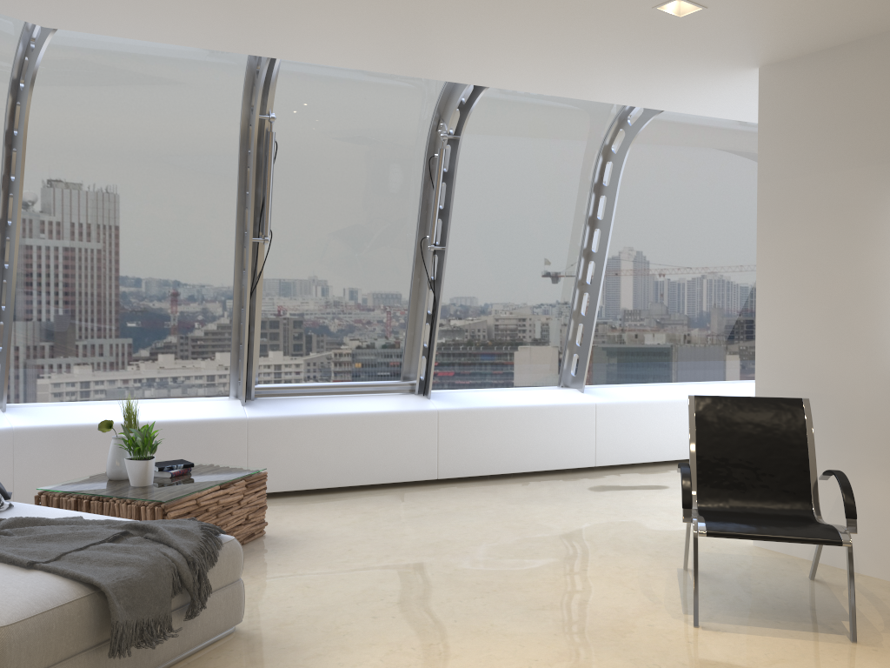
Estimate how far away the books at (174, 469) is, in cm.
468.8
